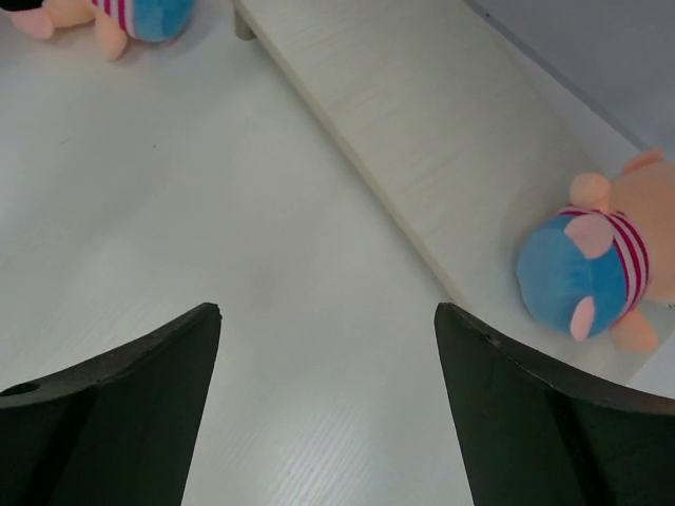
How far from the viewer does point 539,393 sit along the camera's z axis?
75 mm

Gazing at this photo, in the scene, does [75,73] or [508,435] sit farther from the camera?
[75,73]

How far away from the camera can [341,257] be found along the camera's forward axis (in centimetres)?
38.7

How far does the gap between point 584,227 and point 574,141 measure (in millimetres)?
164

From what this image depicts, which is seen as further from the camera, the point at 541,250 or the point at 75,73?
the point at 75,73

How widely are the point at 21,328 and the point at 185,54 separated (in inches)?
11.24

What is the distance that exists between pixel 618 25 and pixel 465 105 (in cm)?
21.8

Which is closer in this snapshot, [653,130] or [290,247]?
[290,247]

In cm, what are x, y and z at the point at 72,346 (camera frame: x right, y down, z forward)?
(-21.0, 7.1, 32.4)

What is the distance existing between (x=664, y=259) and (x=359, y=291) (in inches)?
9.13

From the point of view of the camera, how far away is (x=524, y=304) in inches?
13.50

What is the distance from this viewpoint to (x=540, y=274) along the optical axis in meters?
0.301

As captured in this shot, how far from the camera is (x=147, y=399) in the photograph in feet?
0.300

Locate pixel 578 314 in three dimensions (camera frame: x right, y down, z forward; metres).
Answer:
(0.162, 0.039, 0.276)

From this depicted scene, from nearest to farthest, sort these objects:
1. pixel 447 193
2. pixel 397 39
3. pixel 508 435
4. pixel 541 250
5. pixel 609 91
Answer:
pixel 508 435 → pixel 541 250 → pixel 447 193 → pixel 397 39 → pixel 609 91

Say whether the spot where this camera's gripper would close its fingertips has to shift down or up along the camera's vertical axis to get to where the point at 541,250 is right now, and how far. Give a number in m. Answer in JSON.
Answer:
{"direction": "up", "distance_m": 0.025}

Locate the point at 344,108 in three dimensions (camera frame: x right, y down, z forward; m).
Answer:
(0.006, -0.127, 0.352)

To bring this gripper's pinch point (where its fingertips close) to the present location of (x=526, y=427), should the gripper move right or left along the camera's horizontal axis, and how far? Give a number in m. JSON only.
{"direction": "right", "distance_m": 0.041}

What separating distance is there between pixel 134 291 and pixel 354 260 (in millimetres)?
193

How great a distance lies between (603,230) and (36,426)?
313mm

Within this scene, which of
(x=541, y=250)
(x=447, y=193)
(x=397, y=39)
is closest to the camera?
(x=541, y=250)

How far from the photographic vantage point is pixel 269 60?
1.379 ft

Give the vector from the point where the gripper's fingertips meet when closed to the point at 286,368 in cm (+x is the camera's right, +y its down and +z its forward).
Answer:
(-4.0, 7.6, 20.5)

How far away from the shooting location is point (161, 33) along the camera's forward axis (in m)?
0.367

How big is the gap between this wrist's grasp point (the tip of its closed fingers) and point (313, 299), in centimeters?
22.5

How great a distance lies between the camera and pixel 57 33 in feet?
1.247

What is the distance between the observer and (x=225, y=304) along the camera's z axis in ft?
1.165
